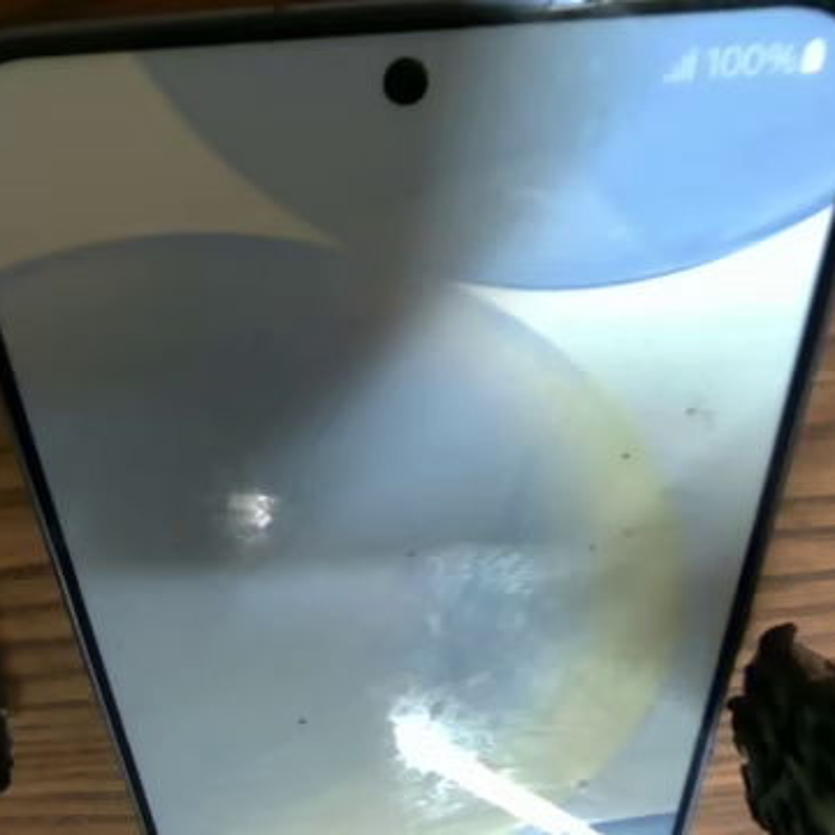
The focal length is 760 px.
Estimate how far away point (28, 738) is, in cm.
10.3
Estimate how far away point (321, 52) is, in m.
0.06
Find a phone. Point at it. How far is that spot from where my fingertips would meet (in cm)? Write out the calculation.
Where the fingertips would meet: pixel (342, 685), depth ≈ 9.5 cm
Phone: pixel (402, 256), depth ≈ 7.2 cm
Forward = object depth − fingertip depth = 7.2 − 9.5 = -2.3 cm
Right of the fingertips ≈ 0.6 cm
Down from the fingertips ≈ -4.9 cm
Distance = √(forward² + right² + down²) = √((-2.3)² + 0.6² + (-4.9)²) = 5.4 cm
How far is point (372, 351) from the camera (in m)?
0.08
